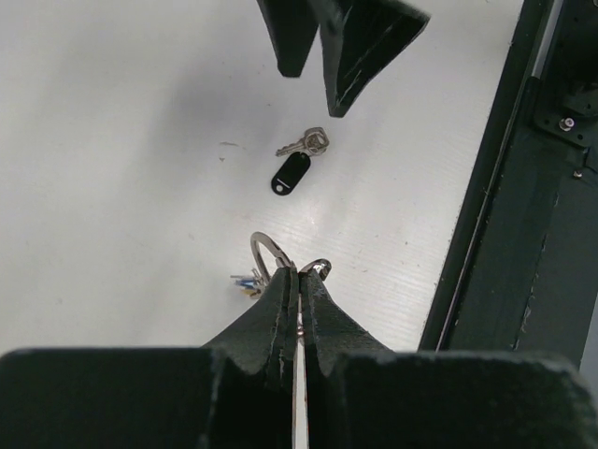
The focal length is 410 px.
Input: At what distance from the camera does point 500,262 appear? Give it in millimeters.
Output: That's 390 mm.
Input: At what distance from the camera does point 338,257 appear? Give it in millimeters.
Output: That's 374 mm.
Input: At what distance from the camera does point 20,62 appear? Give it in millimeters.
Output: That's 384 mm.
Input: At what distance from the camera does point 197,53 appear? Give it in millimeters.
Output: That's 403 mm.
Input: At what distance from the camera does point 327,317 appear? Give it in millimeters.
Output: That's 96 mm.
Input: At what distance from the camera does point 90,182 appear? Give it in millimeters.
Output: That's 367 mm.
